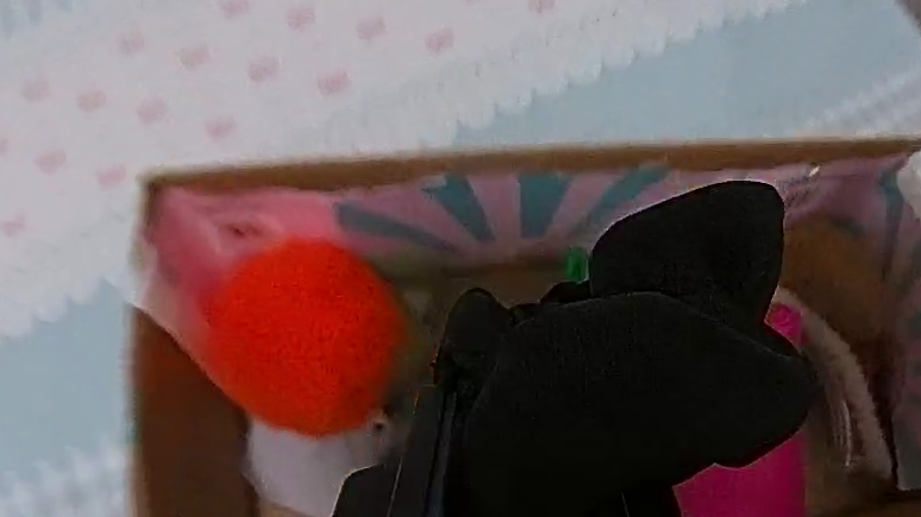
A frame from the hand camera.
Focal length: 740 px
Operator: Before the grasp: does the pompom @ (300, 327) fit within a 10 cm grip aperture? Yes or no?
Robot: Yes.
